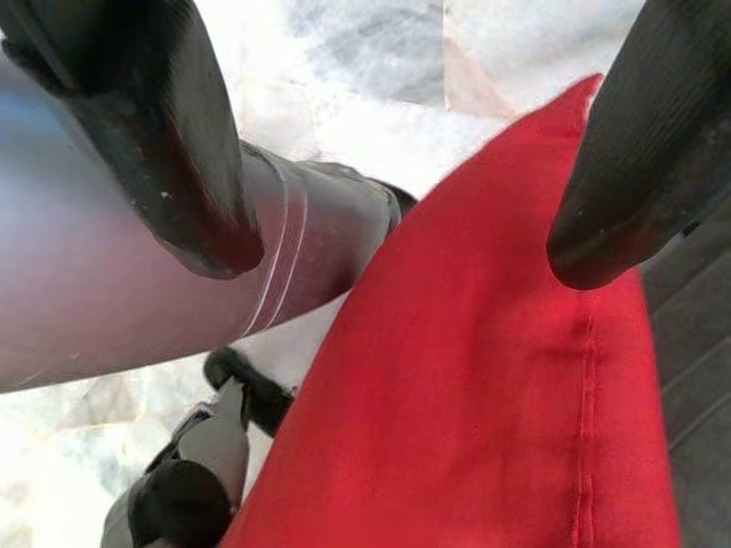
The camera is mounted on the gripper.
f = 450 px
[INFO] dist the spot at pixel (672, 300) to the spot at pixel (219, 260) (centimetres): 51.1
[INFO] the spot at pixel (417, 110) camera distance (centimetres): 64.5
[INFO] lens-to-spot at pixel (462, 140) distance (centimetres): 64.8
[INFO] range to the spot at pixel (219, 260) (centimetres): 8.6
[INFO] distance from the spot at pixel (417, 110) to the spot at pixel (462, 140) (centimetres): 7.8
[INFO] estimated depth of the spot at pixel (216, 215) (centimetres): 7.3
